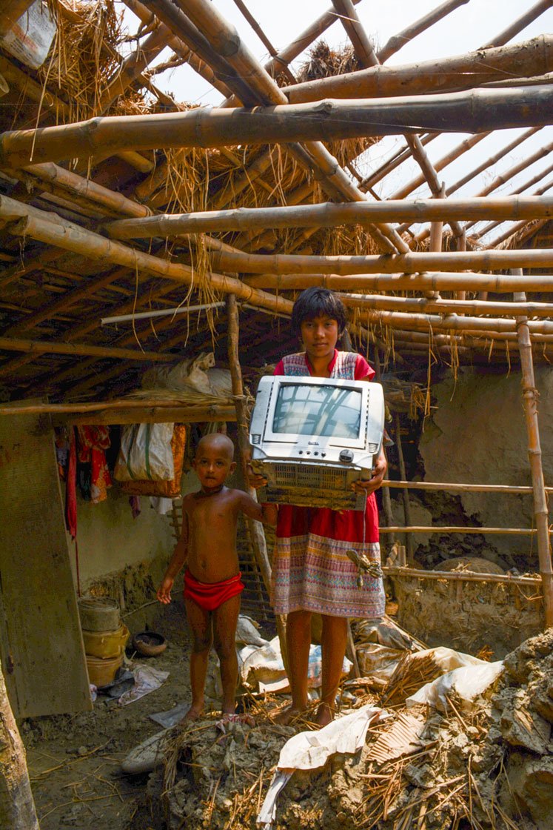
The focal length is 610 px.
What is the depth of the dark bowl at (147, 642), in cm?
589.5
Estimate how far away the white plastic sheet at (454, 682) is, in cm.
248.0
